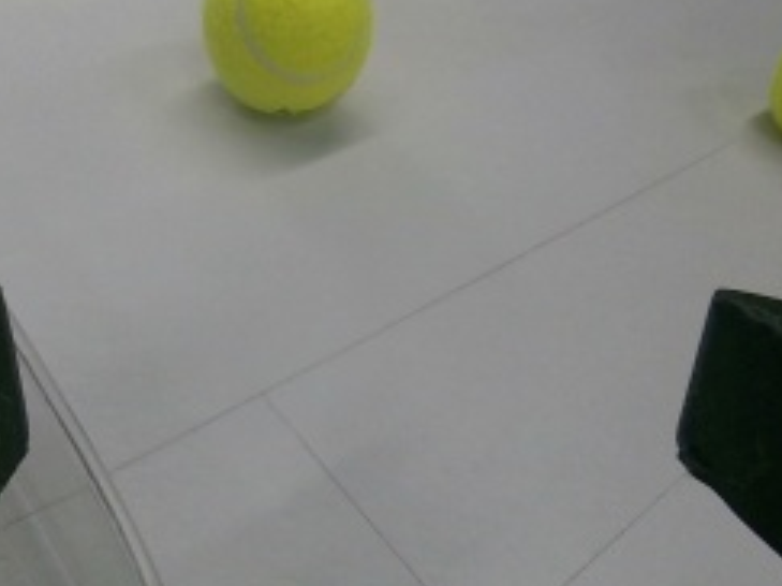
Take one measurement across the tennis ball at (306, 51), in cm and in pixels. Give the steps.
Actual span: about 6.1 cm
Edge pixels: (207, 51), (368, 51)
Span in the image = 368 - 207 = 161 px
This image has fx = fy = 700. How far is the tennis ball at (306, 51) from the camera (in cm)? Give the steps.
Distance from the camera = focal length * actual span / span in the image = 700 * 6.1 / 161 = 26.5 cm
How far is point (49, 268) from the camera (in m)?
0.221
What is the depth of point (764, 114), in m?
0.359
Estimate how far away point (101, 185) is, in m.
0.250
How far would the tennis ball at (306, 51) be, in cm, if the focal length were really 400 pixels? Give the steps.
Distance from the camera = focal length * actual span / span in the image = 400 * 6.1 / 161 = 15.2 cm
